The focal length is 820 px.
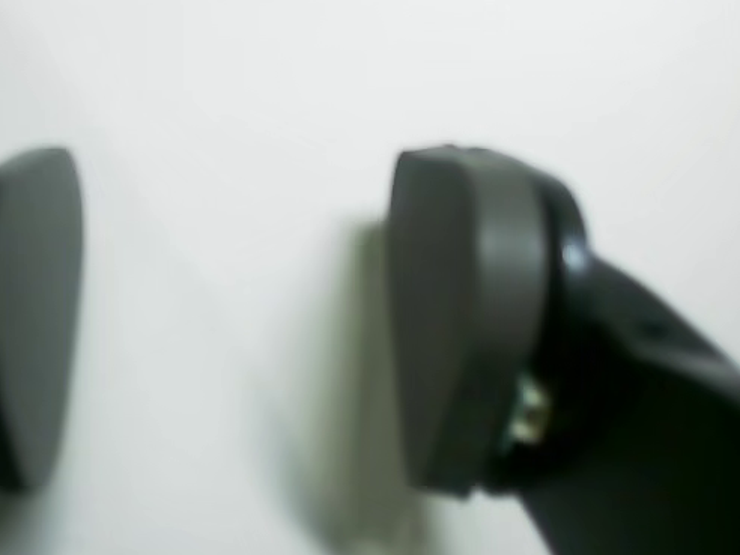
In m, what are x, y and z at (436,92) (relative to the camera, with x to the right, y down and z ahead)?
(0.010, -0.028, 0.126)

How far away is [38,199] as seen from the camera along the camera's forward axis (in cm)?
9.4

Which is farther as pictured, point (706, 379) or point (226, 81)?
point (226, 81)

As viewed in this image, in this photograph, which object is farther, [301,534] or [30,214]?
[301,534]

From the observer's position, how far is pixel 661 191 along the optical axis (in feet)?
0.410

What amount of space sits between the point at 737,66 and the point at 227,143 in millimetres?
75

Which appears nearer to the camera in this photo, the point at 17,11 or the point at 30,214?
the point at 30,214

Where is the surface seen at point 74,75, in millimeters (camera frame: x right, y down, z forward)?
(-49, -33, 130)

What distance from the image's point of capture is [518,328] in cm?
8.0

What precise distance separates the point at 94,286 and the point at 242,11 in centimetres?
5.1

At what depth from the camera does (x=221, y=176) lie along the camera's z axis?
0.129 m

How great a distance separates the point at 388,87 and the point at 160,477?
0.242ft

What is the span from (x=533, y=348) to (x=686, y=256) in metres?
0.054

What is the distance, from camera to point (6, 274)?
83 mm

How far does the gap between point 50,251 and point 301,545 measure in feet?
0.212

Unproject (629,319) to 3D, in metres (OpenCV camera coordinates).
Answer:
(0.024, 0.004, 0.082)

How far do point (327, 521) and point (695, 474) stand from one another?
0.073 meters

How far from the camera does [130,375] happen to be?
13.3 centimetres

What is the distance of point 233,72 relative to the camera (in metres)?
0.128

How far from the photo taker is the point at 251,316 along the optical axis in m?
0.131

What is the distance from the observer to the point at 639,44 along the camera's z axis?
123mm
